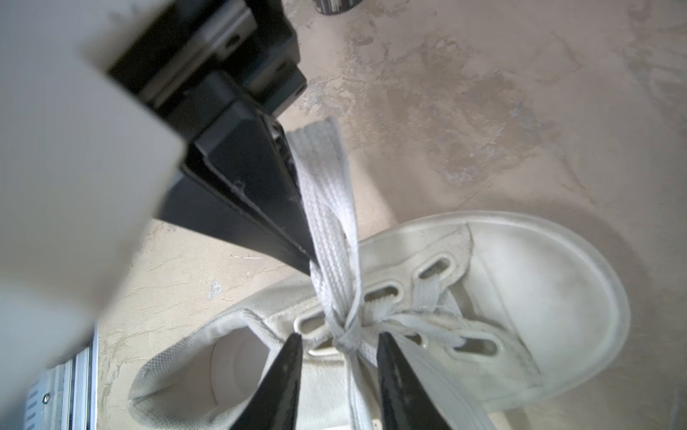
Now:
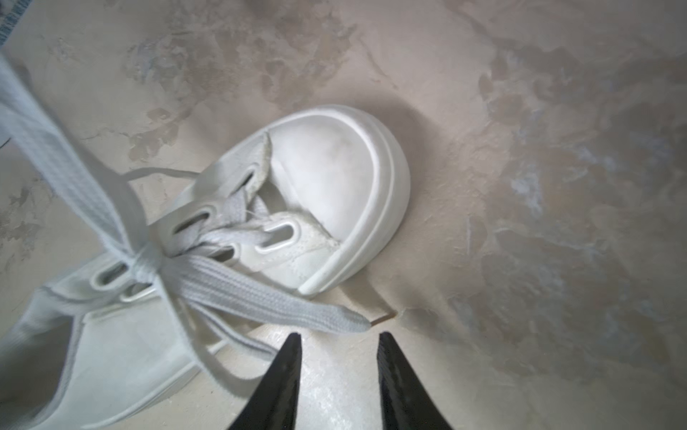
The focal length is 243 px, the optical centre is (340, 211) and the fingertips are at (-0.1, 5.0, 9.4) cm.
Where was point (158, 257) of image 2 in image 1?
[359, 330]
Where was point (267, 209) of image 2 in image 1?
[459, 308]
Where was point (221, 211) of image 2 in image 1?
[410, 292]
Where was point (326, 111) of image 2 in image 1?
[550, 232]
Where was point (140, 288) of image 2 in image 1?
[325, 345]
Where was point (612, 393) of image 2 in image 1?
out of view
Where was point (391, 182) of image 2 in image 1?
[623, 339]
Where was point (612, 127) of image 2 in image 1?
out of view
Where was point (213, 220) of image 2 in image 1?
[403, 300]
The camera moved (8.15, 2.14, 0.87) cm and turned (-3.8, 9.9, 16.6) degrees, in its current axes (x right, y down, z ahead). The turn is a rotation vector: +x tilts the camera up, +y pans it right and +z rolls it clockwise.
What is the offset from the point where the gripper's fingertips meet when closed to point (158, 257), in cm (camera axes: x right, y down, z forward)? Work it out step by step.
Match in image 1: (359, 330)
Lens distortion: small
Without the rotation = (359, 330) rotated by (3.8, -9.9, -16.6) degrees = (347, 306)
Parallax in x = 347 − 158 = 189 px
Pixels from centre = 347 − 340 = 7 px
Depth = (focal length × move right − pixels from centre × move ahead) ÷ parallax = (243 × 8.15 − 7 × 0.87) ÷ 189 = (1980.45 − 6.09) ÷ 189 = 1974.36 ÷ 189 = 10.4 cm
Right of the camera ≈ -7.8 cm
Down from the camera ≈ 1.8 cm
Offset = (right, down, depth) − fingertips = (-7.8, 1.8, 10.4) − (-0.1, 5.0, 9.4) = (-7.7, -3.2, 1.0) cm
Would closing now pinch that exact spot? no
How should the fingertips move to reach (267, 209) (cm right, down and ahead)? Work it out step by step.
Match in image 1: (459, 308)
Lens distortion: small
Without the rotation = (459, 308) rotated by (3.8, -9.9, -16.6) degrees = (427, 255)
Parallax in x = 427 − 267 = 160 px
Pixels from centre = 427 − 340 = 87 px
Depth = (focal length × move right − pixels from centre × move ahead) ÷ parallax = (243 × 8.15 − 87 × 0.87) ÷ 160 = (1980.45 − 75.69) ÷ 160 = 1904.76 ÷ 160 = 11.9 cm
Right of the camera = (x − centre x) × depth ÷ focal length = (267 − 340) × 11.9 ÷ 243 = -3.6 cm
Down from the camera = (y − centre y) × depth ÷ focal length = (209 − 211) × 11.9 ÷ 243 = -0.1 cm
Offset = (right, down, depth) − fingertips = (-3.6, -0.1, 11.9) − (-0.1, 5.0, 9.4) = (-3.5, -5.1, 2.5) cm
Would closing now pinch that exact spot? no
